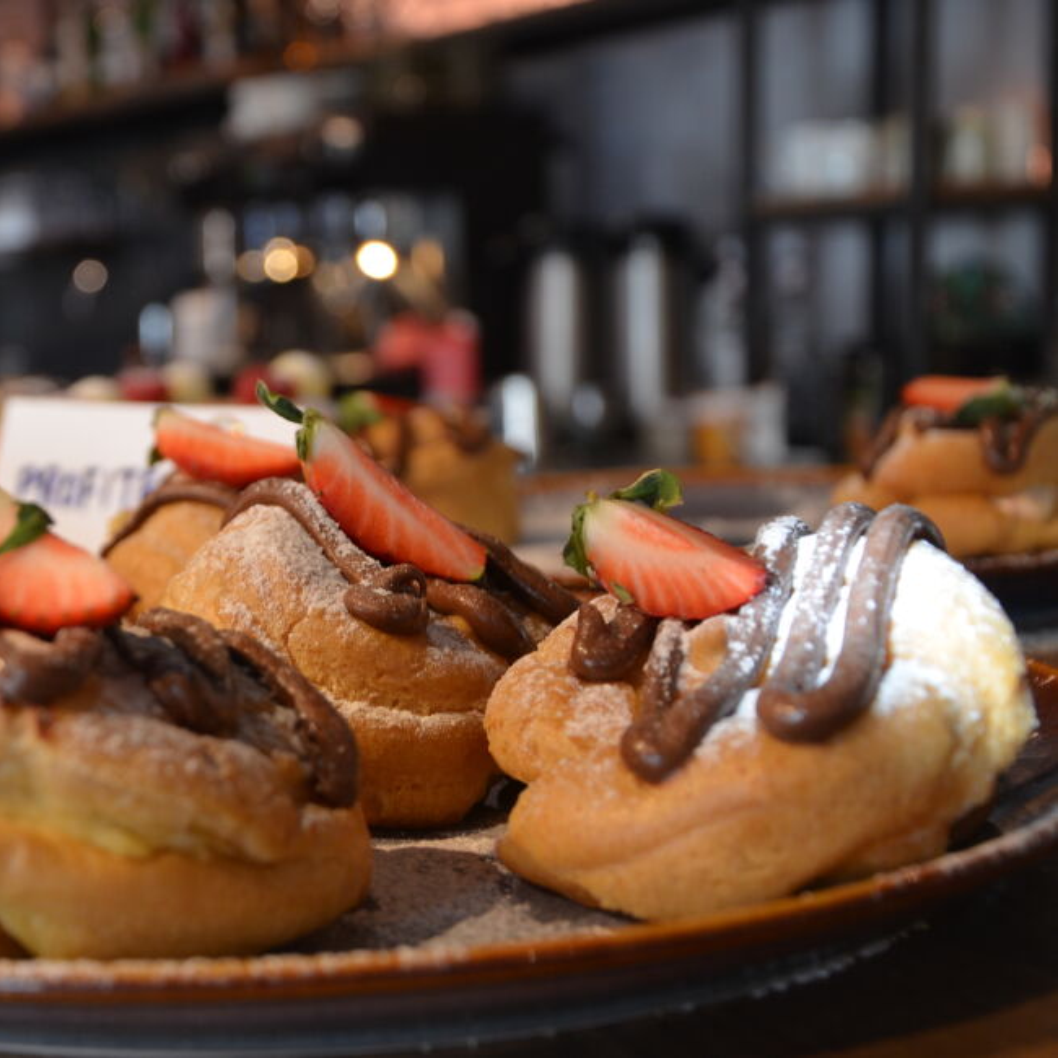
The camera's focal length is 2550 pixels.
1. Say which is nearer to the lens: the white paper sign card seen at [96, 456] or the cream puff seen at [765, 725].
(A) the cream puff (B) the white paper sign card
A
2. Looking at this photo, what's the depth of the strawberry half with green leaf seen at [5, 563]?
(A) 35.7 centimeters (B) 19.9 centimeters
A
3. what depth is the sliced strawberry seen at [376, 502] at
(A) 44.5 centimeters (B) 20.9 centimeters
A
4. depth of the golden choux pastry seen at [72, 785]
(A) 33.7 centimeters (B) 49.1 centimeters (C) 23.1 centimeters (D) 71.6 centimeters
A
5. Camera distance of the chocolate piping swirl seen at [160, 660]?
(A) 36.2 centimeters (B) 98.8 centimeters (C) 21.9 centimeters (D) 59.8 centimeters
A
